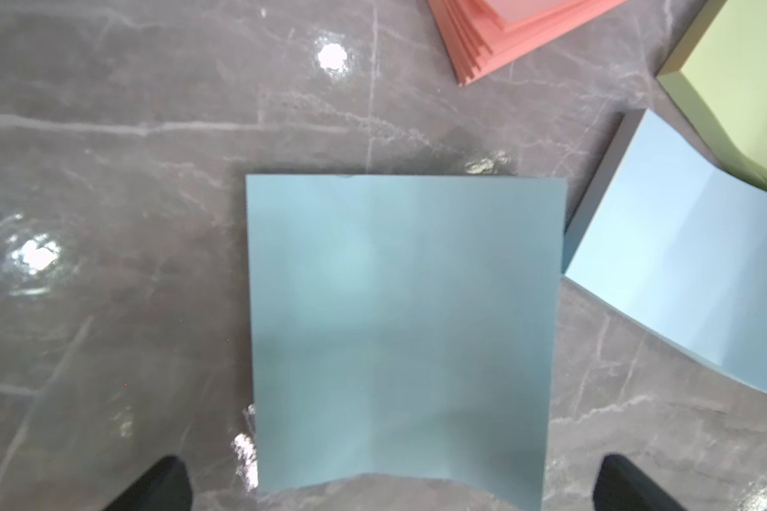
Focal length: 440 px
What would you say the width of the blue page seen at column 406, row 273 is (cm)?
7.5 cm wide.
